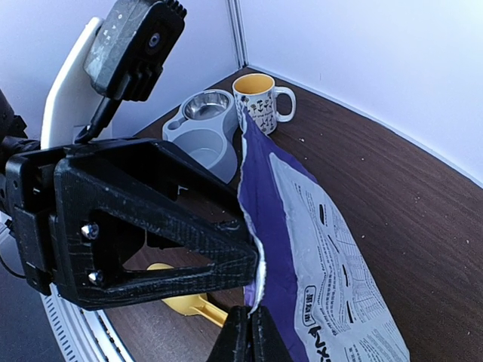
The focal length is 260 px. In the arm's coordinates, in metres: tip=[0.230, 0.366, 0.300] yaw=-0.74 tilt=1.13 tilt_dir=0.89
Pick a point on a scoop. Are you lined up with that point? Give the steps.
Scoop: pixel (193, 305)
Spot straight below the gripper: (273, 348)
Offset right in the image ≈ -0.115 m
Offset up in the image ≈ 0.065 m
Image right, in the arm's axes = (cos(yaw), sin(yaw)) = (cos(-0.74), sin(-0.74)) = (0.738, -0.674)
Image up, in the arm's axes = (-sin(yaw), cos(yaw)) = (0.674, 0.738)
Move = offset right × image right + offset up × image up = -0.115 × (0.738, -0.674) + 0.065 × (0.674, 0.738) = (-0.041, 0.125) m
Target = tip + move = (0.230, 0.366) + (-0.041, 0.125) = (0.189, 0.491) m
Length of the move = √((-0.041)² + 0.125²) = 0.132 m
Lined up (within 0.02 m)? 0.132 ≥ 0.02, so no
